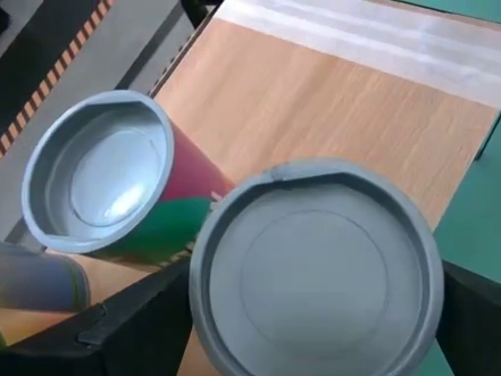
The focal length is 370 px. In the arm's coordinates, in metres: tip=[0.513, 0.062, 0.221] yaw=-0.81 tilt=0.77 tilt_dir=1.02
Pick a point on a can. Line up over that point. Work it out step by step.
Can: at (123, 186)
Spot straight below the gripper: (311, 272)
Error right in the image ≈ -0.069 m
Error up in the image ≈ 0.035 m
Image right, in the arm's axes = (cos(yaw), sin(yaw)) = (cos(-0.81), sin(-0.81)) = (0.689, -0.724)
Image up, in the arm's axes = (-sin(yaw), cos(yaw)) = (0.724, 0.689)
Move = error right · image right + error up · image up = -0.069 · (0.689, -0.724) + 0.035 · (0.724, 0.689) = (-0.022, 0.074) m
Target = tip + move = (0.513, 0.062) + (-0.022, 0.074) = (0.491, 0.136) m
Length of the move = √((-0.022)² + 0.074²) = 0.077 m
Lined up before moving (within 0.02 m)? 0.077 ≥ 0.02, so no
